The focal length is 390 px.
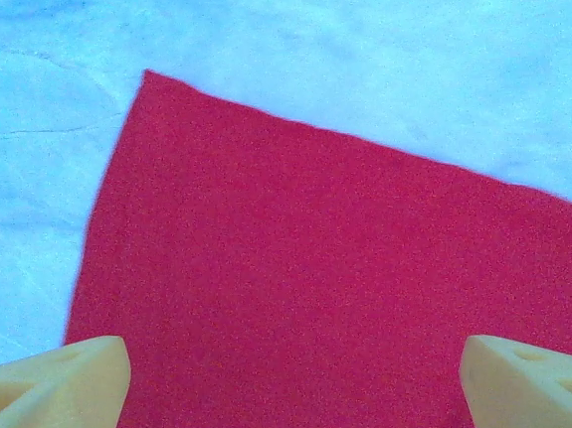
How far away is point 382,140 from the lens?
8.27 inches

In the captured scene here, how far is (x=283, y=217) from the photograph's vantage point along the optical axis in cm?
19.4

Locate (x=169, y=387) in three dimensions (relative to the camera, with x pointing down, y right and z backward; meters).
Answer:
(0.078, -0.052, -0.174)

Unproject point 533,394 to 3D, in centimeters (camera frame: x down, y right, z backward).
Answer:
(3.2, 4.3, -6.7)

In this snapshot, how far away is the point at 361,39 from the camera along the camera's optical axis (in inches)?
8.58

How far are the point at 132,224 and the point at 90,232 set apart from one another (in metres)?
0.019

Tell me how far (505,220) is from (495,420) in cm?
16.0

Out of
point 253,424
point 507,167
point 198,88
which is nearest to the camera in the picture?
point 253,424

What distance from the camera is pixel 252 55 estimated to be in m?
0.206

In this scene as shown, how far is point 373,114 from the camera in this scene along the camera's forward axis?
0.695 feet

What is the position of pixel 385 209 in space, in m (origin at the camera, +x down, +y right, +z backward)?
(-0.003, 0.052, -0.203)

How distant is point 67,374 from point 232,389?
0.388 feet

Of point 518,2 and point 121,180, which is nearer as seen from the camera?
point 121,180

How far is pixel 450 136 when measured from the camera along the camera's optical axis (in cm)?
21.7

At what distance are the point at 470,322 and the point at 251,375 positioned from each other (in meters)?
0.115

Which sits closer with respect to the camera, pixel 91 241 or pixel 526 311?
pixel 91 241

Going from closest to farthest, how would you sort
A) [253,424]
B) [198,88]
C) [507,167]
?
[253,424] → [198,88] → [507,167]

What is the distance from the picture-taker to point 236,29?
0.680 ft

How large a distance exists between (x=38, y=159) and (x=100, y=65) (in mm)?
55

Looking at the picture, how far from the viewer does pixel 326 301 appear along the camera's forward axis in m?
0.191

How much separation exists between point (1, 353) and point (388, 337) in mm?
174

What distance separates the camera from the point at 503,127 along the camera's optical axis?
22.3cm

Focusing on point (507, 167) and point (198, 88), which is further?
point (507, 167)
